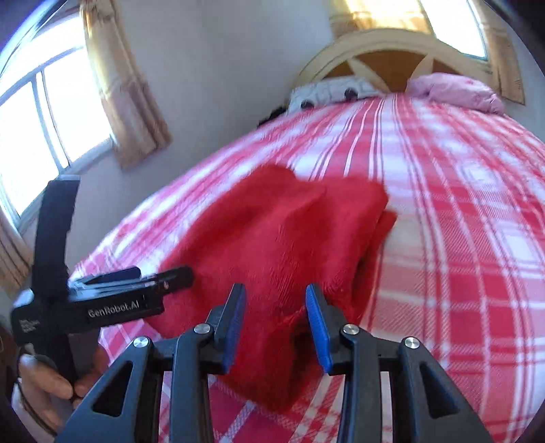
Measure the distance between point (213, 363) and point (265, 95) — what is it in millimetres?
1833

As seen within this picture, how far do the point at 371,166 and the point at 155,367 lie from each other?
1.032ft

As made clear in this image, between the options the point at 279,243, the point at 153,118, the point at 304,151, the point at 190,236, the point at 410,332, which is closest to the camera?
the point at 410,332

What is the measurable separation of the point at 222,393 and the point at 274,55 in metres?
1.832

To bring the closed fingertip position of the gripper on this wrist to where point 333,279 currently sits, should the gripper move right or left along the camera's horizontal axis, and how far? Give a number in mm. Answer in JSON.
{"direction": "right", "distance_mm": 36}

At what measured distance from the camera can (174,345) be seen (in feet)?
0.228

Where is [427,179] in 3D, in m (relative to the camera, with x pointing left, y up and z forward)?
(-0.196, 0.071, 0.208)

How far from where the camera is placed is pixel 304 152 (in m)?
0.383

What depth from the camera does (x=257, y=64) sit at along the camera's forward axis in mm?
1288

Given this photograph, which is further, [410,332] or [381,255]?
[381,255]

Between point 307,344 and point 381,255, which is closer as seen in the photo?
point 307,344

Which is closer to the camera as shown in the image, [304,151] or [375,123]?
[304,151]

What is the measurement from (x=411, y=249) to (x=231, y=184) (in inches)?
12.35

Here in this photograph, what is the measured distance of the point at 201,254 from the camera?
0.183 meters

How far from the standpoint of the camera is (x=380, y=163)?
0.269m

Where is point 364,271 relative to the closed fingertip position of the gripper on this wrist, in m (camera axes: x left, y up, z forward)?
(-0.067, 0.009, 0.017)

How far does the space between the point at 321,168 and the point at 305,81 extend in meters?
1.392

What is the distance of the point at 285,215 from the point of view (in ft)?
0.567

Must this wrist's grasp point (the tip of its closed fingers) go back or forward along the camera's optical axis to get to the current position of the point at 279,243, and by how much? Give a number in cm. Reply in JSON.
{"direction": "forward", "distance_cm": 2.4}

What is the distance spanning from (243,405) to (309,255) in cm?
11.1

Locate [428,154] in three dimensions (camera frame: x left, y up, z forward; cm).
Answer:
(-25.6, 13.4, 25.8)

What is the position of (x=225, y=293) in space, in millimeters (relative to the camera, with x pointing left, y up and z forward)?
(35, -42, 144)

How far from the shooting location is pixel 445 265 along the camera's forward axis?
12.1cm

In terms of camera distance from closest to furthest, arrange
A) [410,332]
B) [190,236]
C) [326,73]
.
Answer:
1. [410,332]
2. [190,236]
3. [326,73]

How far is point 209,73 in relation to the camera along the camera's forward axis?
122.1 cm

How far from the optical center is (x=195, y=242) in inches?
7.35

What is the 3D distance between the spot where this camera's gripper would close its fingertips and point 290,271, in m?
0.017
